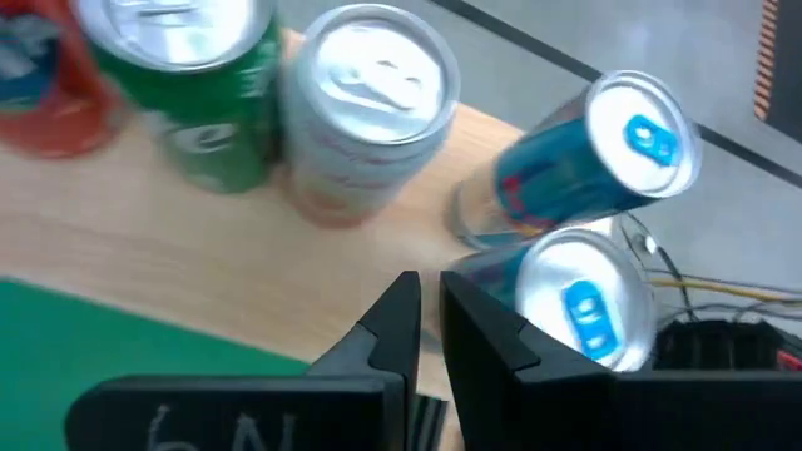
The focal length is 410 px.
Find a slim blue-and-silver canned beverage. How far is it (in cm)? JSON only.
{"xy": [608, 157], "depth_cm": 14.7}
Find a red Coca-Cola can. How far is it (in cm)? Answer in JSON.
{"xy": [63, 107], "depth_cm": 17.6}
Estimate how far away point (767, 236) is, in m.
1.797
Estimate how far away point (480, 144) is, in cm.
29.1
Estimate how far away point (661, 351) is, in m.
1.455
